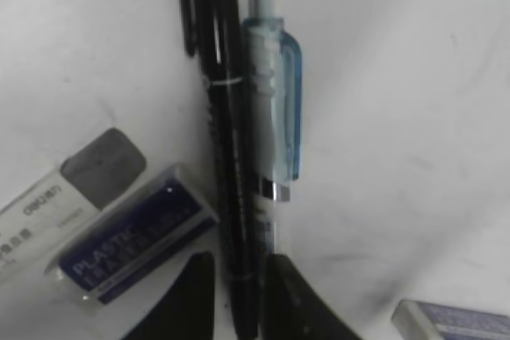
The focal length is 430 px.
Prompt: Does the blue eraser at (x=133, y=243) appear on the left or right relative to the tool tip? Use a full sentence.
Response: With respect to the fingers, the blue eraser at (x=133, y=243) is located on the left.

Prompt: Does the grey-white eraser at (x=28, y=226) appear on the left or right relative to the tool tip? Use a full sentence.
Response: With respect to the fingers, the grey-white eraser at (x=28, y=226) is located on the left.

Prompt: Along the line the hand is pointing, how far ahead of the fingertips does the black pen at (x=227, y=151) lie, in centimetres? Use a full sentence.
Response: Depth-wise, along the approach, the black pen at (x=227, y=151) lies in front of the fingers by 1.0 centimetres.

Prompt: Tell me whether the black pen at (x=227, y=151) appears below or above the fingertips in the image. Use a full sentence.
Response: In the image, the black pen at (x=227, y=151) is above the fingertips.

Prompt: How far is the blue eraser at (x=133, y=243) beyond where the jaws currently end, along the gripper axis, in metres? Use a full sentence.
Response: The approach depth from the fingertips to the blue eraser at (x=133, y=243) is about 0.008 metres.

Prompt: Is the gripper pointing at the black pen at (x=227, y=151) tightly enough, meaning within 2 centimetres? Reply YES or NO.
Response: NO

